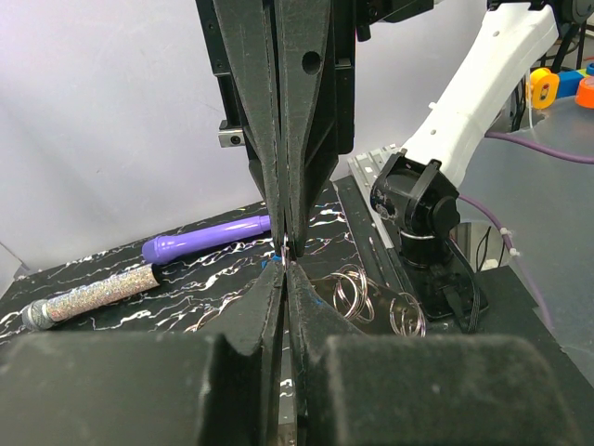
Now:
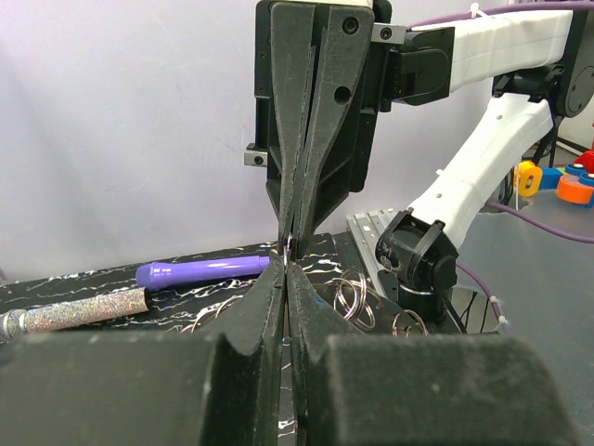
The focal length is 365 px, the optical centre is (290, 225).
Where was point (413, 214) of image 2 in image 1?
[407, 155]
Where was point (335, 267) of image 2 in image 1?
[338, 216]
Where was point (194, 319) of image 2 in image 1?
[203, 288]
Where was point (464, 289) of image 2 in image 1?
[474, 222]
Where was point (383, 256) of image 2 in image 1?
[379, 205]
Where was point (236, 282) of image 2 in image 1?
[240, 245]
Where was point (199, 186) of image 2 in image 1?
[188, 152]
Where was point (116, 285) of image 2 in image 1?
[128, 263]
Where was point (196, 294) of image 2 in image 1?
[203, 262]
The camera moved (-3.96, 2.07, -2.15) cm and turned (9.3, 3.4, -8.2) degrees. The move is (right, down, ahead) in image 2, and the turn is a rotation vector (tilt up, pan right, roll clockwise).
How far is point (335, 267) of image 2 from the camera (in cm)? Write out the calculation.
In image 1: (338, 216)
Lens distortion: small
With the camera's turn undone = (338, 216) rotated by (-9.3, -3.4, 8.2) degrees = (313, 281)
Disparity in x = 313 - 335 = -22 px
Pixels from centre = 313 - 290 = 23 px
Depth = (focal length * move right - pixels from centre * move ahead) / disparity = (365 * (-3.96) - 23 * (-2.15)) / (-22) = (-1445.4 - (-49.45)) / (-22) = -1395.95 / (-22) = 63.5 cm
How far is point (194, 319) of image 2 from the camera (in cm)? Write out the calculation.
In image 1: (203, 288)
Lens distortion: small
With the camera's turn undone = (203, 288) rotated by (-9.3, -3.4, 8.2) degrees = (163, 337)
Disparity in x = 163 - 194 = -31 px
Pixels from centre = 163 - 290 = -127 px
Depth = (focal length * move right - pixels from centre * move ahead) / disparity = (365 * (-3.96) - (-127) * (-2.15)) / (-31) = (-1445.4 - 273.05) / (-31) = -1718.45 / (-31) = 55.4 cm
